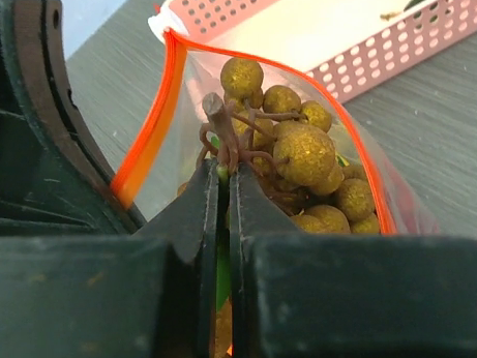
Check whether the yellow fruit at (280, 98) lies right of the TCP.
Yes
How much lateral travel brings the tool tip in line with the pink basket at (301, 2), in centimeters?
9.1 centimeters to the right
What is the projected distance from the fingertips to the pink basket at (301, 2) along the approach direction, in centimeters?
Approximately 36.0 centimeters
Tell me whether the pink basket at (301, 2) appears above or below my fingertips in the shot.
Above
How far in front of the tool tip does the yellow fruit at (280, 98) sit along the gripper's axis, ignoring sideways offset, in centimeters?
Approximately 4.0 centimeters
